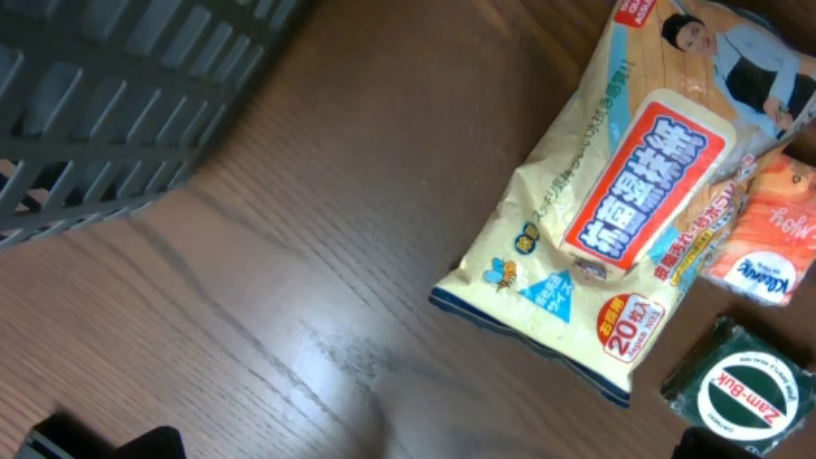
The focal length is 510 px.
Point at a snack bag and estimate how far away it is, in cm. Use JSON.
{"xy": [697, 93], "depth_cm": 23.9}
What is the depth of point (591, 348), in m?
0.28
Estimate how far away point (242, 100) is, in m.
0.29
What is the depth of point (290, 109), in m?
0.31
